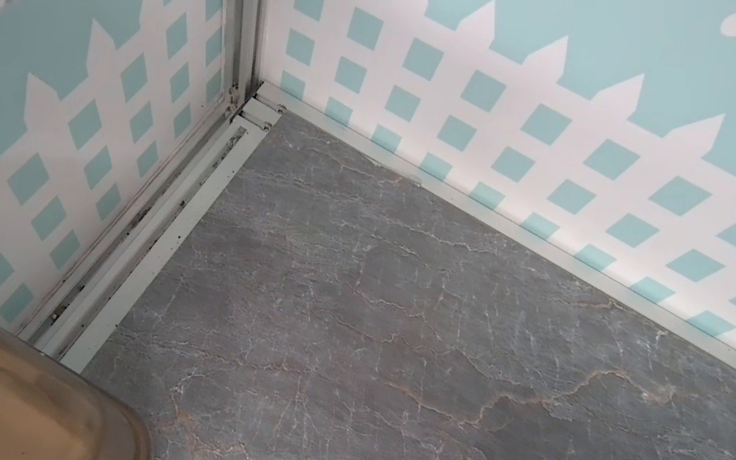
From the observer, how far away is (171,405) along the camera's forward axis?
1.085ft

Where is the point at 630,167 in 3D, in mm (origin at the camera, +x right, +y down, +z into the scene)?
(212, -46, 465)

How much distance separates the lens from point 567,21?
1.325ft

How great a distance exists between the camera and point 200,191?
435 millimetres

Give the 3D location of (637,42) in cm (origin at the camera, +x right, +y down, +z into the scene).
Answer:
(18.2, -12.1, 39.9)

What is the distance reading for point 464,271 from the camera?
0.473m

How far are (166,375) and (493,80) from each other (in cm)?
36.2

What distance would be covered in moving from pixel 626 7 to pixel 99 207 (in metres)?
0.433

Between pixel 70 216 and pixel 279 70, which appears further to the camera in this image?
pixel 279 70

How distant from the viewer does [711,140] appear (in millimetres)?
427

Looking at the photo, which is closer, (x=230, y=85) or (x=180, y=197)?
(x=180, y=197)

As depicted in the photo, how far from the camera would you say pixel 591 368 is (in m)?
0.464

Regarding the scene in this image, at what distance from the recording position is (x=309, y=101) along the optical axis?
0.543 meters

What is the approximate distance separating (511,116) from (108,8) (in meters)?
0.345

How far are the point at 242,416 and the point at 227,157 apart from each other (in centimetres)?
23.9

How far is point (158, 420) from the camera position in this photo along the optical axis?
322 millimetres

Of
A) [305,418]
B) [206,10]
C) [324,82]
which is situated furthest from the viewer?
[324,82]

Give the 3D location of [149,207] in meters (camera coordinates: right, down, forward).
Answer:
(-0.216, -0.022, 0.436)

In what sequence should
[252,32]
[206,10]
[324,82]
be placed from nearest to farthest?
[206,10]
[252,32]
[324,82]

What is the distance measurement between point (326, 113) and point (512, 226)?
228 millimetres

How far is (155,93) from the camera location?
0.408 metres

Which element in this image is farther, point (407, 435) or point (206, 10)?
point (206, 10)

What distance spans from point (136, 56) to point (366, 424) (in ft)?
1.084
